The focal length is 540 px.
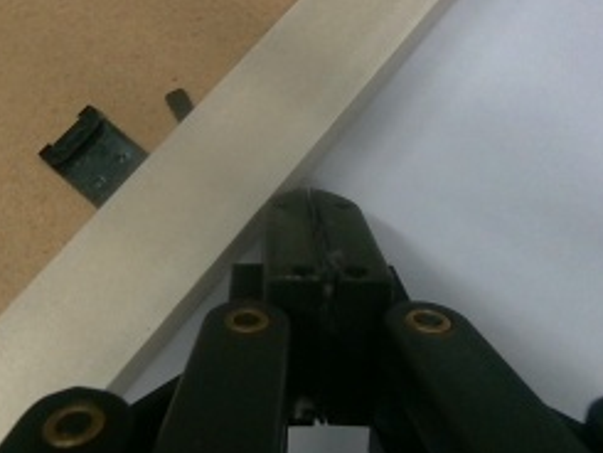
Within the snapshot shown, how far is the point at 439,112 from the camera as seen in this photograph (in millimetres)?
151

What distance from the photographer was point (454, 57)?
155mm

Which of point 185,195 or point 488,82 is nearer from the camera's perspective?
point 185,195

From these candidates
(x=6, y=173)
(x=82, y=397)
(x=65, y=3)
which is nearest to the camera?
(x=82, y=397)

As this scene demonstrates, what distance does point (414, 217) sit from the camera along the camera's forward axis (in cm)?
14.6

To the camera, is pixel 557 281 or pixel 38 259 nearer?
pixel 38 259

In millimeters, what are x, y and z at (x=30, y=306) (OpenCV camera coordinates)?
(-57, 17, 108)

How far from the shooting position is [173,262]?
0.363ft

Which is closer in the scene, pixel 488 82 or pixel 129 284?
pixel 129 284

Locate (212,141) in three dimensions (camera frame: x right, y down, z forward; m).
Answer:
(-0.021, -0.020, 0.125)

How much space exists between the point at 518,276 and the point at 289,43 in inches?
3.34

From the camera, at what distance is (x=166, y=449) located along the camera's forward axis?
0.165 ft

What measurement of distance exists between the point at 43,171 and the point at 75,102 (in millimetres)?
22

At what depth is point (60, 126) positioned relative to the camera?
0.448 feet

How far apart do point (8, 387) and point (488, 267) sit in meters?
0.115

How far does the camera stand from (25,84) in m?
0.141

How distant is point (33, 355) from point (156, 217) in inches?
1.47

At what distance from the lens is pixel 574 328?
0.141 metres

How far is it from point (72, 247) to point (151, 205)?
0.064 feet

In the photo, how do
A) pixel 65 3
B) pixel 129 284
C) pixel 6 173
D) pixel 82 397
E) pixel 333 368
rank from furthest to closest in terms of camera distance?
pixel 65 3
pixel 6 173
pixel 129 284
pixel 333 368
pixel 82 397

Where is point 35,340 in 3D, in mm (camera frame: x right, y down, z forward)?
(-53, 23, 103)

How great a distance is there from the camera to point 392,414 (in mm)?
76
